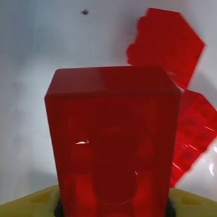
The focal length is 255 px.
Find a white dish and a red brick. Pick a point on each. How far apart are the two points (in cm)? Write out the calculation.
White dish: at (34, 36), depth ≈ 14.0 cm
Red brick: at (112, 147), depth ≈ 7.0 cm
Gap in the image plane ≈ 6.6 cm
Depth gap = 14.0 - 7.0 = 7.0 cm
Total distance = √(gap in the image plane² + depth gap²) = √(6.6² + 7.0²) = 9.6 cm
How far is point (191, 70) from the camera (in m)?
0.151
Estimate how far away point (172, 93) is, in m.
0.065
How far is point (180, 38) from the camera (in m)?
0.141
